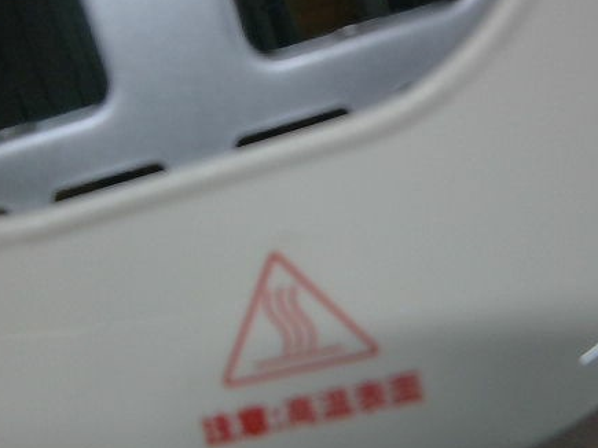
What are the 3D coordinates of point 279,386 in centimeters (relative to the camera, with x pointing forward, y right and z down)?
(7.3, -0.2, 1.8)

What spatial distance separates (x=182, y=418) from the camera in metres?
0.074

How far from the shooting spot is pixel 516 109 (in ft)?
0.219

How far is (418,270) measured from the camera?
70 millimetres

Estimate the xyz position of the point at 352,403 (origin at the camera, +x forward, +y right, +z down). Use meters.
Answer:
(0.072, 0.006, 0.020)

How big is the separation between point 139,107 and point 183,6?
0.040ft

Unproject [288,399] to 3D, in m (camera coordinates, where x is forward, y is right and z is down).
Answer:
(0.073, -0.001, 0.020)

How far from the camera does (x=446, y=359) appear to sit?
7.1 cm

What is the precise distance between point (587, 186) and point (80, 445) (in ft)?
0.214

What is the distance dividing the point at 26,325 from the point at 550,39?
0.216 ft

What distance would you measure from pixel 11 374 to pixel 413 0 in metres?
0.069

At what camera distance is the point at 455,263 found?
0.228ft

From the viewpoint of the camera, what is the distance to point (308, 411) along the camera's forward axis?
73mm

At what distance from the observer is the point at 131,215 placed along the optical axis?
0.072m

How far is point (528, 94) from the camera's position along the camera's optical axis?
6.6 centimetres

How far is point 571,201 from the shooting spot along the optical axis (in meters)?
0.068
